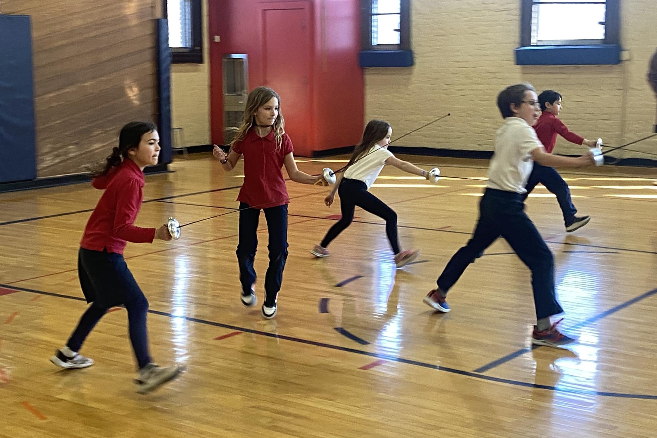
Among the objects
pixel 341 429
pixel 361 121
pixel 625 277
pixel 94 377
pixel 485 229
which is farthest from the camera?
pixel 361 121

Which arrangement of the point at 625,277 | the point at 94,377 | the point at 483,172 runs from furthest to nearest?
1. the point at 483,172
2. the point at 625,277
3. the point at 94,377

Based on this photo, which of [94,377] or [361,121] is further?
[361,121]

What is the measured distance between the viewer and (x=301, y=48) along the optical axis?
11875 mm

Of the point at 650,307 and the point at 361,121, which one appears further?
the point at 361,121

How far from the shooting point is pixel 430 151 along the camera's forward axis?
12461mm

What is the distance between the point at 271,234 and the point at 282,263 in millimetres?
157

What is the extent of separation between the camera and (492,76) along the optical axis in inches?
461

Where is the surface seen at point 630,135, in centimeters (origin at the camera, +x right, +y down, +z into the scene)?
(379, -104, 1072)

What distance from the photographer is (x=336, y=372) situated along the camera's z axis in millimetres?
3492

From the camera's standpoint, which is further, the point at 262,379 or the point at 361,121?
the point at 361,121

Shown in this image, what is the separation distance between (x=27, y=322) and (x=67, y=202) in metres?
4.22

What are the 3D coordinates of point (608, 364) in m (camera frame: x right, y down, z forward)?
(1.17, 0.61, 3.57)

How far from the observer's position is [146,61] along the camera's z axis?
10227 mm

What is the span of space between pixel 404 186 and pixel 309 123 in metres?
3.17

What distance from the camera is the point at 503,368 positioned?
11.6 ft

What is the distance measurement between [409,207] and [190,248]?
2.51 m

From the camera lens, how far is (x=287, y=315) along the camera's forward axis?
14.3 feet

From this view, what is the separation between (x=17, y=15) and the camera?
28.6ft

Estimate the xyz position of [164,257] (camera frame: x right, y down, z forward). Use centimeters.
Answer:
(-111, 26, 579)

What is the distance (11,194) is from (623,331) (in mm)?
6601

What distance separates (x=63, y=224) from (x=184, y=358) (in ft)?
12.3

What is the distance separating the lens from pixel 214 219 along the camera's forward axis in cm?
726
